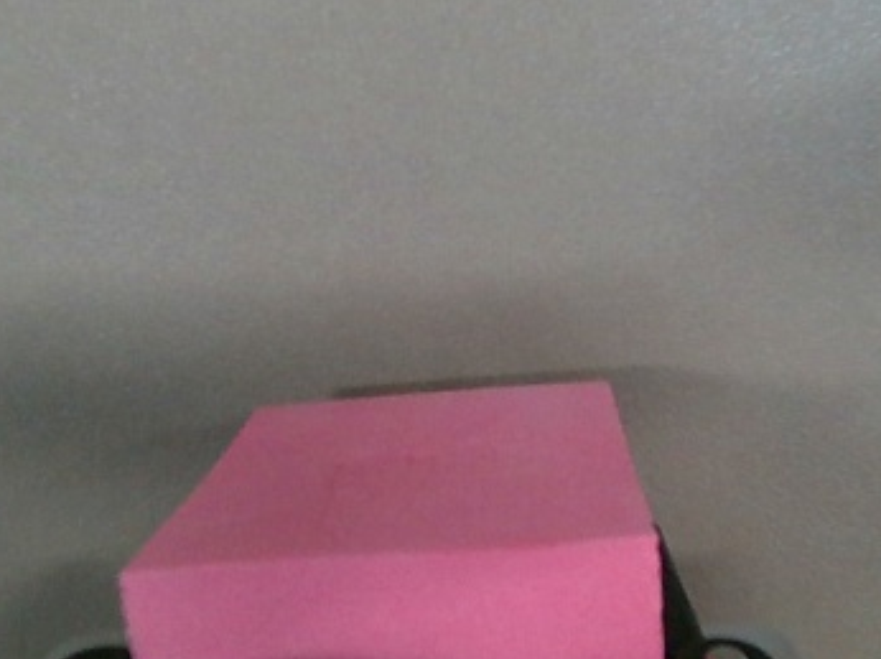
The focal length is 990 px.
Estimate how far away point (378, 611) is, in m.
0.104
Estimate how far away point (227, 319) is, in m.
0.182
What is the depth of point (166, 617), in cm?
10.5
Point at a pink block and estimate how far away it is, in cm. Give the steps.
Position in the image: (398, 609)
Edge pixels: (123, 597), (658, 597)
Size in the image = 658 - 123 = 535 px
Real size ≈ 5.7 cm
Distance = focal length * real size / size in the image = 990 * 5.7 / 535 = 10.5 cm
